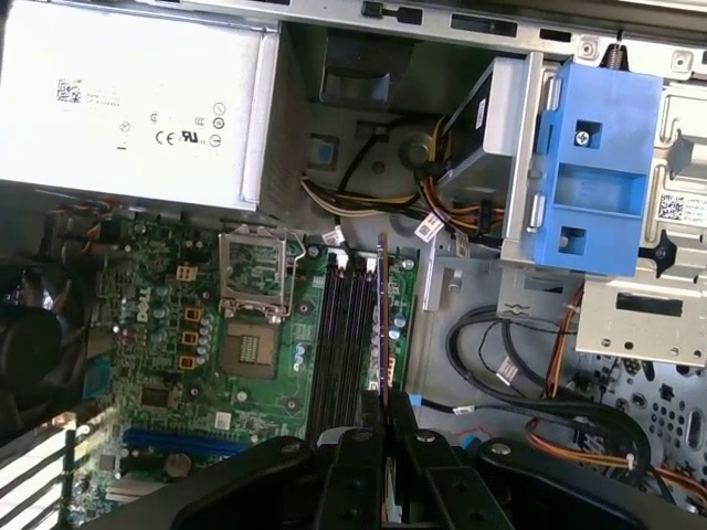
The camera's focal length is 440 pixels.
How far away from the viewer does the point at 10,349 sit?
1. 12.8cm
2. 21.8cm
2

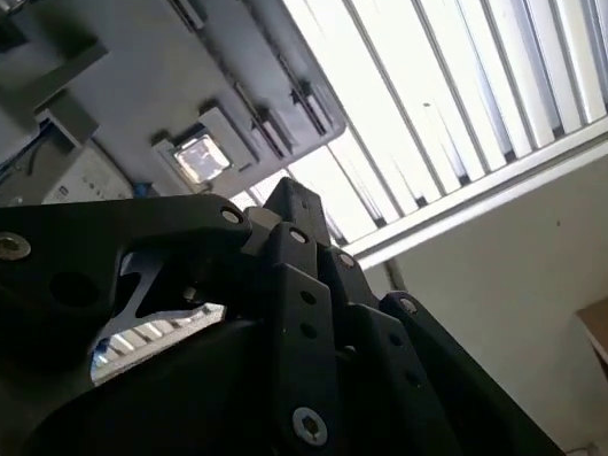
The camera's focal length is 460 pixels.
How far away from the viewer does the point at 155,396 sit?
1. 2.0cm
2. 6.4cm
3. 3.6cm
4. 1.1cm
2

